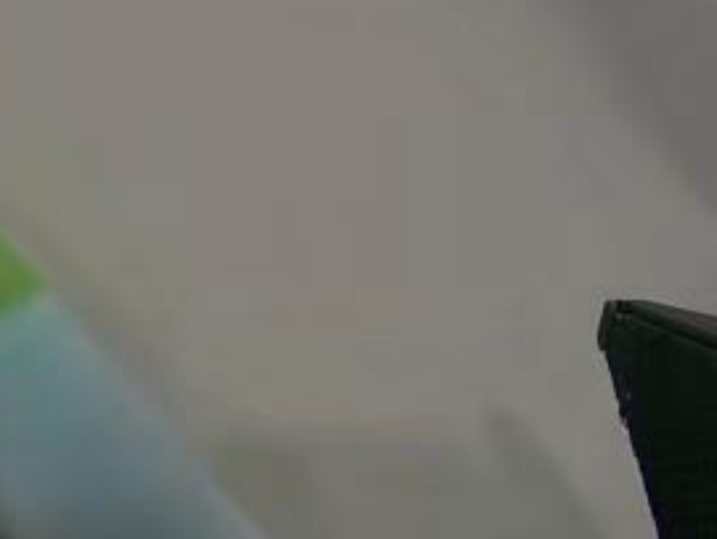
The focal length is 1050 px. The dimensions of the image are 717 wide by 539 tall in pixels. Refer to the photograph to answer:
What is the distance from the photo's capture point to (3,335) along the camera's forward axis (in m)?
0.12

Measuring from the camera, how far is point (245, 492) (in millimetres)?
128

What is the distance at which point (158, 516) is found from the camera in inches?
4.50

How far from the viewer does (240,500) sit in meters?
0.13

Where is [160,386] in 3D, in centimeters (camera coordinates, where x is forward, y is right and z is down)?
(13.2, -2.5, 1.5)

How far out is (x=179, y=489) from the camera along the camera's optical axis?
0.385 ft

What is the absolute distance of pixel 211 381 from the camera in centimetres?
13.5

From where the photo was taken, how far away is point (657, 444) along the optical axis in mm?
99

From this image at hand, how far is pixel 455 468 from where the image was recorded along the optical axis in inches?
5.37

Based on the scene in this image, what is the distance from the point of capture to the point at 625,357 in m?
0.11

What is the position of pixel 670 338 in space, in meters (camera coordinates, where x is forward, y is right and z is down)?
(0.097, 0.027, 0.006)

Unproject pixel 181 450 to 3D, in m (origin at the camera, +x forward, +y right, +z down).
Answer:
(0.122, -0.021, 0.021)
